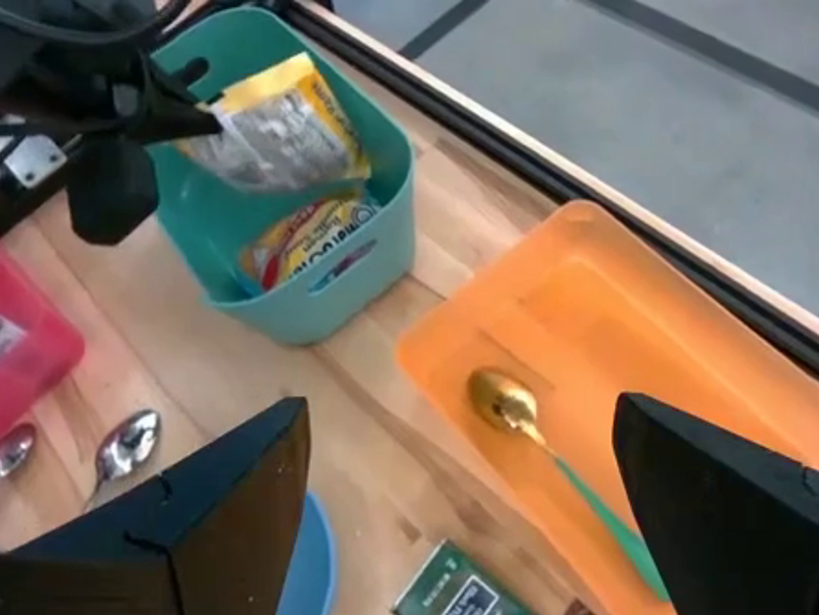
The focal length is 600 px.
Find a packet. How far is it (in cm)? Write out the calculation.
Pixel: (285, 147)
Opposite edges: (212, 172), (342, 111)
Size in the image = sqrt((342 - 212)^2 + (172 - 111)^2) = 144 px
Physical size ≈ 10.8 cm
Depth = focal length * physical size / size in the image = 600 * 10.8 / 144 = 45.0 cm
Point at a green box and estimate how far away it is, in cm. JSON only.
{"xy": [456, 606], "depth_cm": 37.5}
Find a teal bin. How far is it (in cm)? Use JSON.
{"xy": [215, 217], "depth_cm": 57.8}
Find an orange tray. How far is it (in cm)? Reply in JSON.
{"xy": [579, 314], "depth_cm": 47.4}
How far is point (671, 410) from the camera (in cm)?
9.7
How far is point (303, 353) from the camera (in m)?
0.50
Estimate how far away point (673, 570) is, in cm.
8.9
